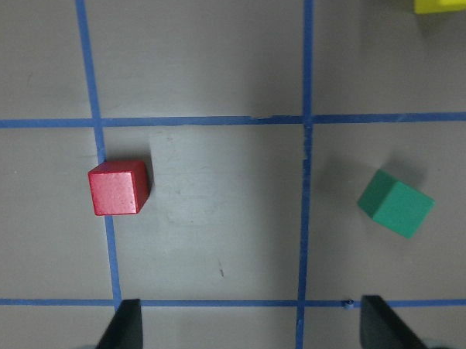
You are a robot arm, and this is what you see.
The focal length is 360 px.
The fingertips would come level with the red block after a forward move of 22.1 centimeters.
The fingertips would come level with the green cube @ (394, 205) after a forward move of 21.7 centimeters.
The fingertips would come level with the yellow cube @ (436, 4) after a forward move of 19.7 centimeters.
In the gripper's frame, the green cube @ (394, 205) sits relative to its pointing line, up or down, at 0.3 centimeters up.
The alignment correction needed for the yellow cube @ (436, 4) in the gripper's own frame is 18.7 centimeters to the right and 19.7 centimeters up.
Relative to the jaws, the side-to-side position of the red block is 12.2 centimeters to the left.
